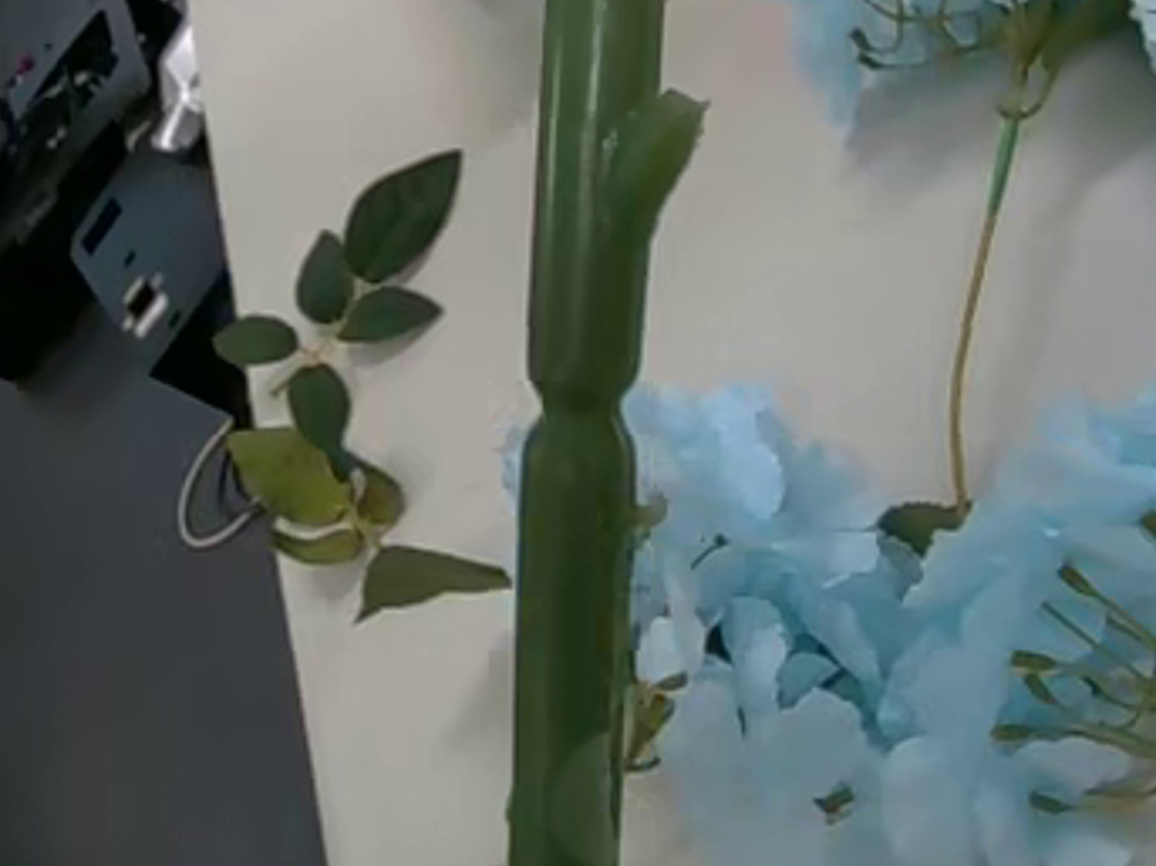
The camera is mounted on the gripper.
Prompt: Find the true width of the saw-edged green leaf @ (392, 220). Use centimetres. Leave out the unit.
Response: 6.4

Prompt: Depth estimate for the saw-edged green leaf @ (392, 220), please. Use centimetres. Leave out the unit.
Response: 62.7

